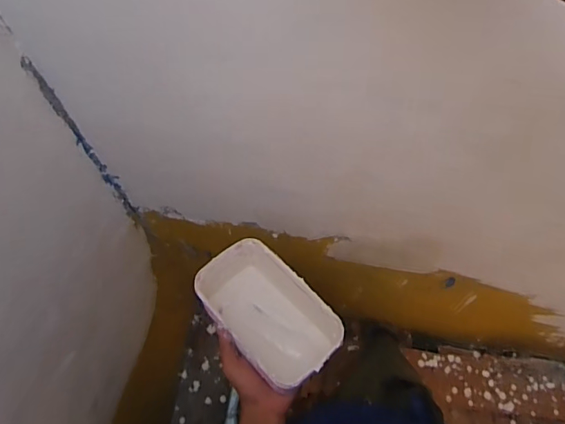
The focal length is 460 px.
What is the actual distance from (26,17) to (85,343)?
55.6 cm

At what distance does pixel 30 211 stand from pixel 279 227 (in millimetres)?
487

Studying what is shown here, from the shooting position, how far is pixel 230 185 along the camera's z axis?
0.854 m

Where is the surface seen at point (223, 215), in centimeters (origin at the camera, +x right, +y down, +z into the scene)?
(-12.2, 0.6, 94.6)

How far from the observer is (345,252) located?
99.6cm

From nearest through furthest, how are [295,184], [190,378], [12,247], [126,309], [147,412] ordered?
[12,247]
[295,184]
[126,309]
[147,412]
[190,378]

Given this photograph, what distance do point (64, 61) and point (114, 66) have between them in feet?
0.209

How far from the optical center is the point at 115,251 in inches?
35.44

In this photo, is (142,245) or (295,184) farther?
(142,245)

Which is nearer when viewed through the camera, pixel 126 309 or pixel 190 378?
pixel 126 309

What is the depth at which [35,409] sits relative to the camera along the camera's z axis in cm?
70.2

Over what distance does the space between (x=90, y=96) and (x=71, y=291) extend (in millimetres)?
314

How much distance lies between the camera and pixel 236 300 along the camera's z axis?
0.640 meters

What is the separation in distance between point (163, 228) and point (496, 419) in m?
1.252

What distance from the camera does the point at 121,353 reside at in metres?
1.001

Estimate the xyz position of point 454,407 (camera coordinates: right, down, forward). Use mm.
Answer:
(571, 649, 1524)

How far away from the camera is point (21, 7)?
528 mm

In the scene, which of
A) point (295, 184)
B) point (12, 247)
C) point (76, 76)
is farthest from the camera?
point (295, 184)

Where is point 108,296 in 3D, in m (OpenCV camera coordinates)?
(-0.341, 0.166, 0.899)

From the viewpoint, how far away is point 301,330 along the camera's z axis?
23.79 inches

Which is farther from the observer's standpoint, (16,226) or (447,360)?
(447,360)

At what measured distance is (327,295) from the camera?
1.312m

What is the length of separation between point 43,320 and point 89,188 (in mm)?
218
